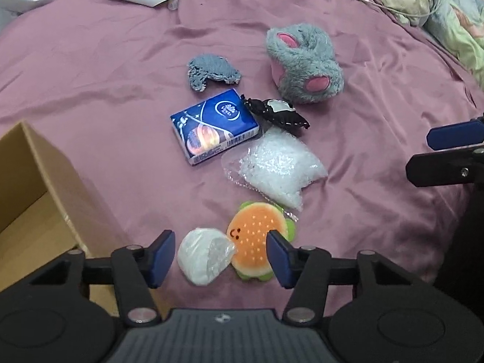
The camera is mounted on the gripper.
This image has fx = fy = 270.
When you look at this picture and think about how far things are from the camera, which would you say is nearer, the pink bedsheet at <94, 71> or the burger plush at <250, 226>? Use a full sentence. Answer: Comparing how far the pink bedsheet at <94, 71> and the burger plush at <250, 226> are from the camera, the nearer is the burger plush.
Not the length, the width: how wide is the blue tissue pack at <219, 122>? Use a full sentence. Answer: For the blue tissue pack at <219, 122>, the width is 7.0 centimeters.
The blue tissue pack at <219, 122> is how far from the camera? Use a full sentence. Answer: The depth of the blue tissue pack at <219, 122> is 24.7 centimeters.
I want to know how far the cardboard box at <21, 206> is from the camera. Use a full sentence. Answer: The cardboard box at <21, 206> is at a depth of 20.7 centimeters.
